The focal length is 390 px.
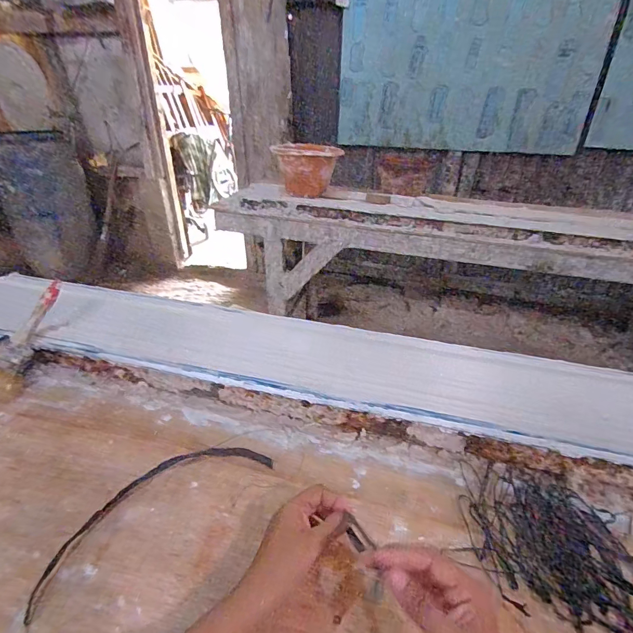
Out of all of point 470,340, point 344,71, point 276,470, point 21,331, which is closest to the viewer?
point 276,470

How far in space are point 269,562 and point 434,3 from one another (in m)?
2.182

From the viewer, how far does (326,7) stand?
5.792 feet

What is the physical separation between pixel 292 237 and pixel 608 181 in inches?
64.59

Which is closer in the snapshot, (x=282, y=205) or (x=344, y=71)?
(x=282, y=205)

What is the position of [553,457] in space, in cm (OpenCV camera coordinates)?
(30.0, 17.8, 49.1)

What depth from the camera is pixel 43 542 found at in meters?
0.406

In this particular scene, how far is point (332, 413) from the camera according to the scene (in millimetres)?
551

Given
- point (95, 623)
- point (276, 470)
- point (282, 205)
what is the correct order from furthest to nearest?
1. point (282, 205)
2. point (276, 470)
3. point (95, 623)

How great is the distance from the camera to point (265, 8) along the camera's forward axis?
171.1 cm

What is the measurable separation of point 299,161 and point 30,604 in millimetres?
1270

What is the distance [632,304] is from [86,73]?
323.2 cm

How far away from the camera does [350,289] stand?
7.858 feet

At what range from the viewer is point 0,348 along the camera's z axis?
624 mm

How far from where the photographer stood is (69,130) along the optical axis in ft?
7.702

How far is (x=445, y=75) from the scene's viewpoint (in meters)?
1.865

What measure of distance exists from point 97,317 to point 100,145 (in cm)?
226.2

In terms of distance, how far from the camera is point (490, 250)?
1279 millimetres

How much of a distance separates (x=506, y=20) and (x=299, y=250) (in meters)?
1.359

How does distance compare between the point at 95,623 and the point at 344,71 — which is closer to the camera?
the point at 95,623

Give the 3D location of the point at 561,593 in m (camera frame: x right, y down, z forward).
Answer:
(0.237, 0.269, 0.376)

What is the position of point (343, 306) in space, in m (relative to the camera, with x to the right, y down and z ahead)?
(0.166, -0.060, 2.410)

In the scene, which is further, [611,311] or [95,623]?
[611,311]
